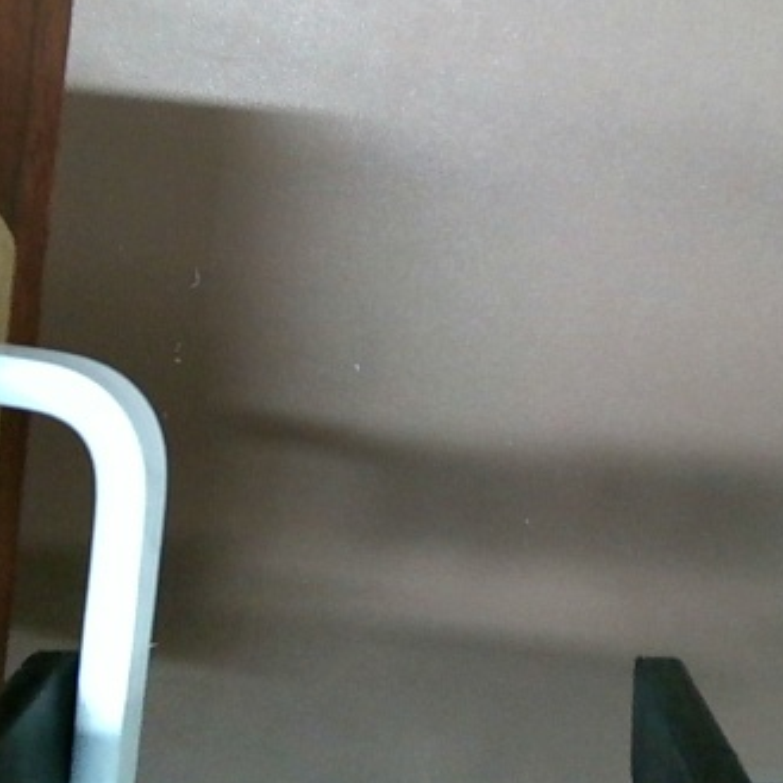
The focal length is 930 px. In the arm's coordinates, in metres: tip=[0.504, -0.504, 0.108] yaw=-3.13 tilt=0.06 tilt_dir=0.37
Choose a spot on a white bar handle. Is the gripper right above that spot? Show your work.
White bar handle: pixel (63, 386)
Spot straight below the gripper: (411, 488)
Error right in the image ≈ -0.040 m
Error up in the image ≈ 0.056 m
Image right, in the arm's axes = (cos(yaw), sin(yaw)) = (cos(-3.13), sin(-3.13)) = (-1.000, -0.012)
Image up, in the arm's axes = (-sin(yaw), cos(yaw)) = (0.012, -1.000)
Move = error right × image right + error up × image up = -0.040 × (-1.000, -0.012) + 0.056 × (0.012, -1.000) = (0.041, -0.056) m
Goal = tip + move = (0.504, -0.504) + (0.041, -0.056) = (0.545, -0.560) m
Distance to move = √(0.041² + (-0.056)²) = 0.069 m
Lined up (within 0.02 m)? 0.069 ≥ 0.02, so no
